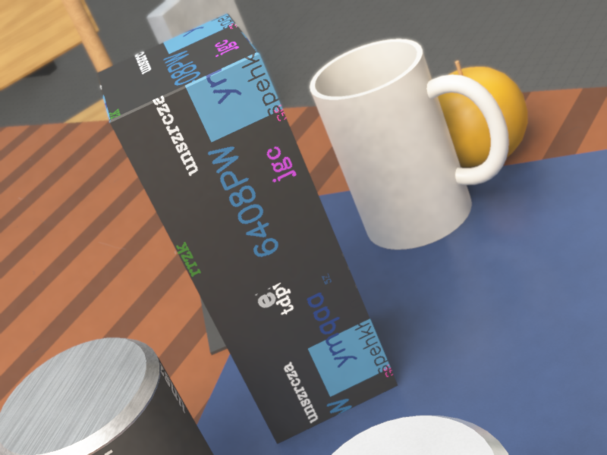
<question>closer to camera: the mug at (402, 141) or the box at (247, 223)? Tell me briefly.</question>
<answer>It's the box.</answer>
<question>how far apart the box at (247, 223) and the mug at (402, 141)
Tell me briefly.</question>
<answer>Straight line: 15.3cm.</answer>
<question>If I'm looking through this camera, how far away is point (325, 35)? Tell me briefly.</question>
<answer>Depth: 288.6cm.</answer>
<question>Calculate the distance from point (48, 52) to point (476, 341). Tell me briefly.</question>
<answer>~126.2cm</answer>
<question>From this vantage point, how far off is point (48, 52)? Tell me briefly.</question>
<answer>The camera is 163.0cm from point (48, 52).</answer>
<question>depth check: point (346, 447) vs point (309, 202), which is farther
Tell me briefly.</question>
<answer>Point (309, 202) is farther.</answer>
